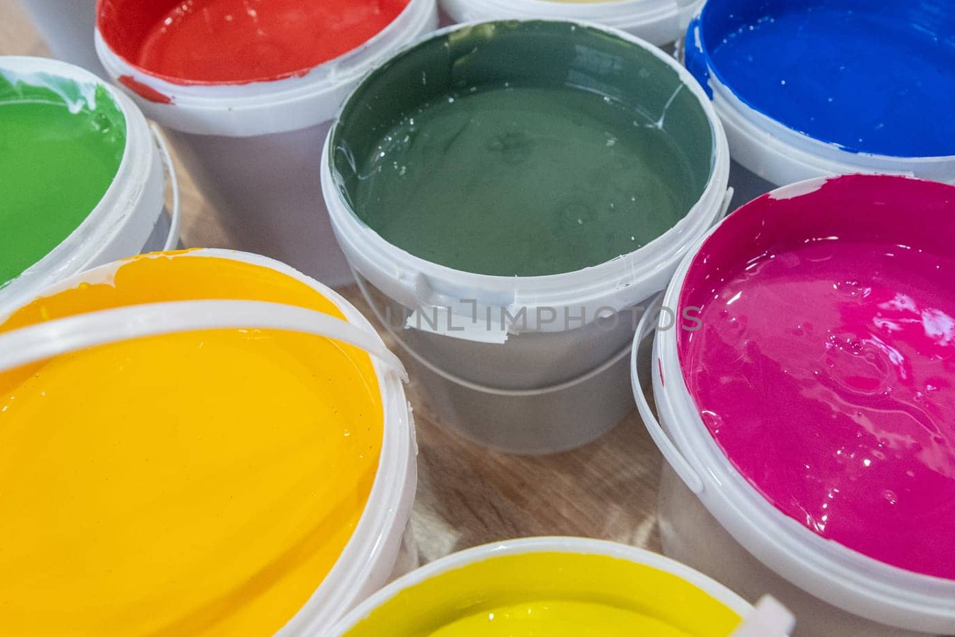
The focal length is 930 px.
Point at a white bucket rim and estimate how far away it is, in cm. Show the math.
Pixel: (541, 285)
Edge pixels: (347, 255), (726, 192)
Apparent size = sqrt((726 - 347)^2 + (255 - 192)^2) = 384 px
True size ≈ 14.1 cm
Distance = focal length * true size / apparent size = 930 * 14.1 / 384 = 34.1 cm
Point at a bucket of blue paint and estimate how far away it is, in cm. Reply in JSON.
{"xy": [873, 71], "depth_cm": 43.4}
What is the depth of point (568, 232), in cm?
37.6
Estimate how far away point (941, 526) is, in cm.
30.5
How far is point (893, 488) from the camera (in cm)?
31.0
